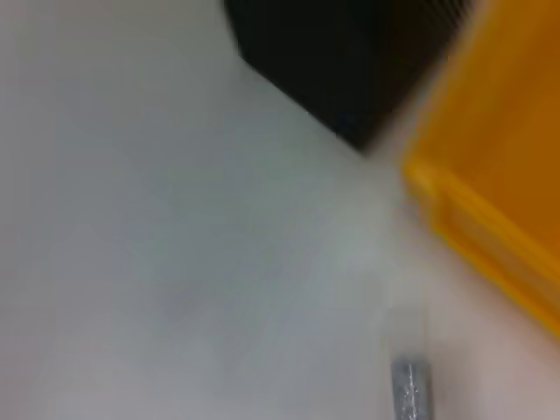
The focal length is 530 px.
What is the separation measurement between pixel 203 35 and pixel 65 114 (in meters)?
0.071

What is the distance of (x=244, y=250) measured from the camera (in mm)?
221

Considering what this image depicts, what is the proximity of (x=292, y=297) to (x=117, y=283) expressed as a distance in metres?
0.073

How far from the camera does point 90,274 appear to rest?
0.224 meters

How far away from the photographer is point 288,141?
0.228 meters

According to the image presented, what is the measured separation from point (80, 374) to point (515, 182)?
194 mm

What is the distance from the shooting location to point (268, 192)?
0.225 meters

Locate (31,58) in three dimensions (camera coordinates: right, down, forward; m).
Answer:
(-0.115, -0.069, 0.243)

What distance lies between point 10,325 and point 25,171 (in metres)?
0.066

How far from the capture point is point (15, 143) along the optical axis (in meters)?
0.237

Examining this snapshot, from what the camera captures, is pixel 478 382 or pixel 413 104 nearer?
pixel 478 382

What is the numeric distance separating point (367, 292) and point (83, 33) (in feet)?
0.563

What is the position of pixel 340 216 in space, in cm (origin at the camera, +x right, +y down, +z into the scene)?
(2.3, 0.2, 22.1)

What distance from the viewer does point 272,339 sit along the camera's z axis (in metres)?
0.213

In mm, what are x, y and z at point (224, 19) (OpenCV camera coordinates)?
(-28, -87, 241)

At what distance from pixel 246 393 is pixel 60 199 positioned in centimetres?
11.4

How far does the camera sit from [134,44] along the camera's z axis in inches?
9.48

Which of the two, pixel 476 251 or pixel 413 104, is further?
pixel 413 104

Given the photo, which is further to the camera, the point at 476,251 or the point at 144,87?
the point at 144,87

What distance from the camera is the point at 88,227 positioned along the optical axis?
227 mm

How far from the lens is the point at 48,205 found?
230 millimetres
